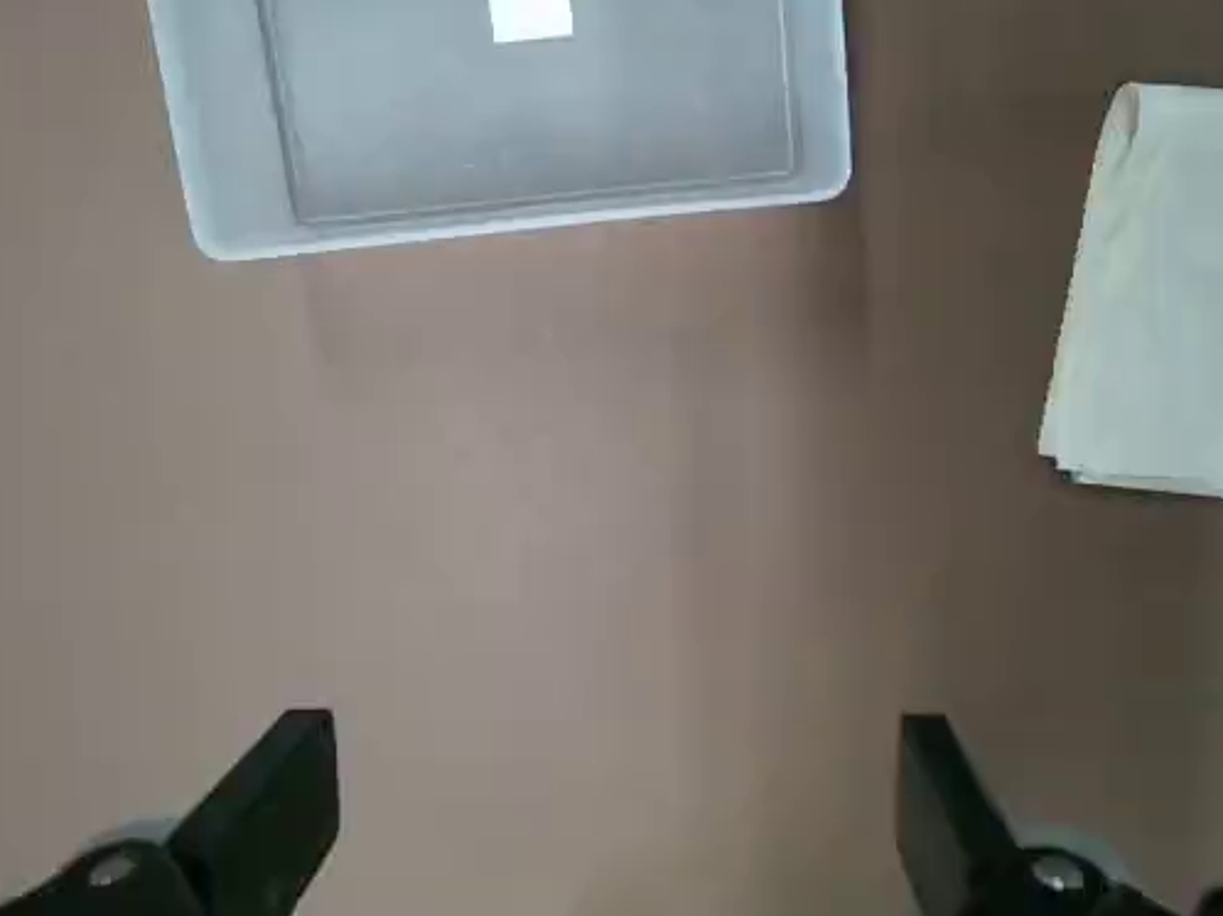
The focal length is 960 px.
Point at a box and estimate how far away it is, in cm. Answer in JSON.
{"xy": [509, 28], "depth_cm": 54.3}
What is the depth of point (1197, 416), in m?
0.56
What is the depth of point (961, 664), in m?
0.61
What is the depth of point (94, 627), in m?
0.61
